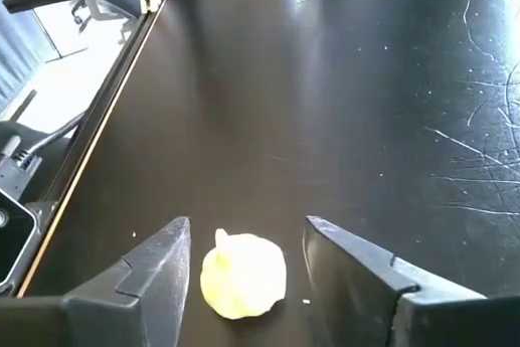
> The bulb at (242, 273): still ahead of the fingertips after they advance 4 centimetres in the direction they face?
no
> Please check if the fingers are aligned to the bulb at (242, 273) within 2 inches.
yes
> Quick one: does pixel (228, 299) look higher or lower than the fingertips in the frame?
lower
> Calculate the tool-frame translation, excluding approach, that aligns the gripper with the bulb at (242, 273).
left: 0.2 centimetres; down: 3.2 centimetres
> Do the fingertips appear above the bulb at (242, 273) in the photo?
yes
